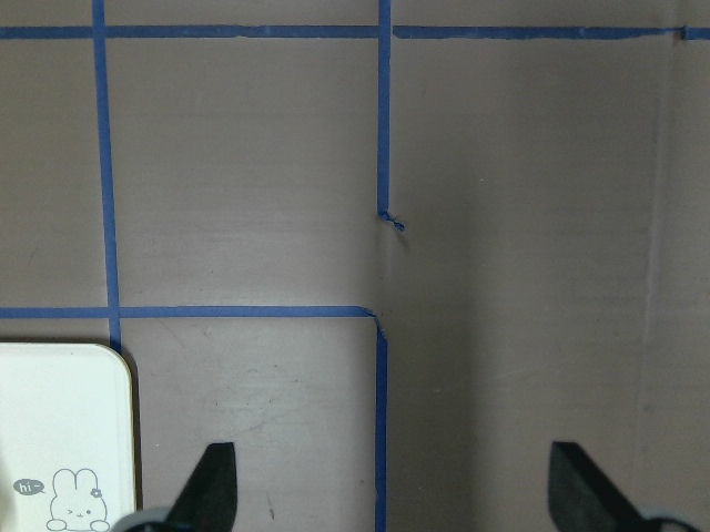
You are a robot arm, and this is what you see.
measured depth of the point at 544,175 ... 44.9 centimetres
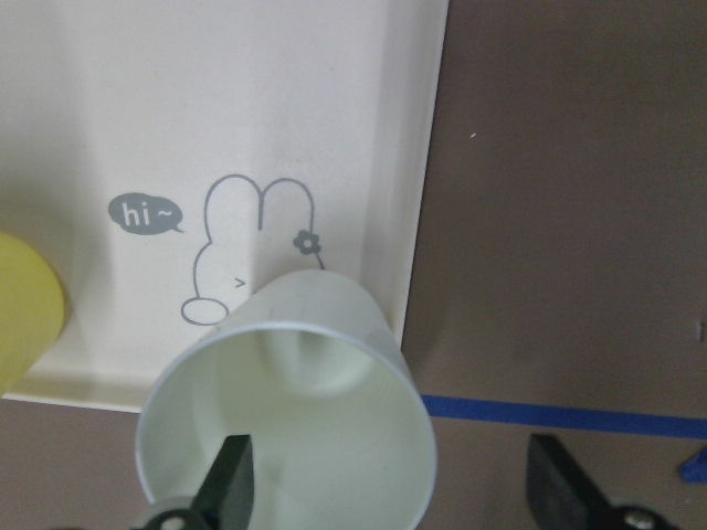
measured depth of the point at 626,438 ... 22.3 centimetres
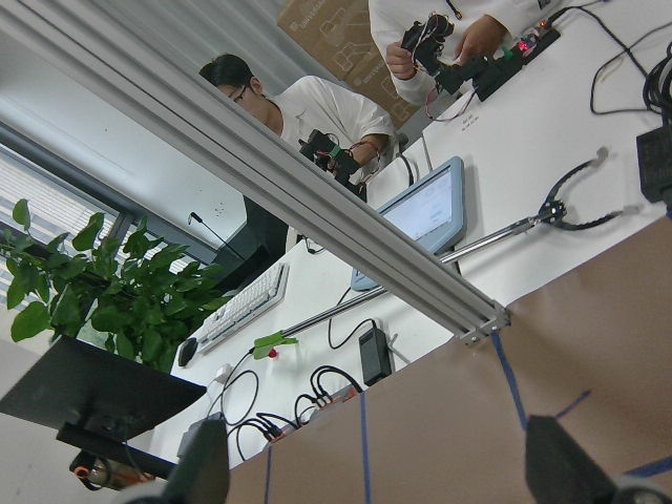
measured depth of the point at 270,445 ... 87.9 centimetres
